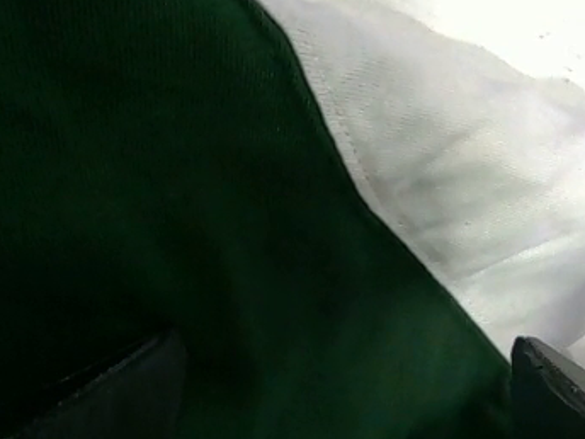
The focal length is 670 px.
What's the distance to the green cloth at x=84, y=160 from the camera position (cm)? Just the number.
11.5

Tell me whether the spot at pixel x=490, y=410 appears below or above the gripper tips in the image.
Below

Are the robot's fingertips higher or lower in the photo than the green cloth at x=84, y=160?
Lower

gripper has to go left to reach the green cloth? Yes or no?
Yes

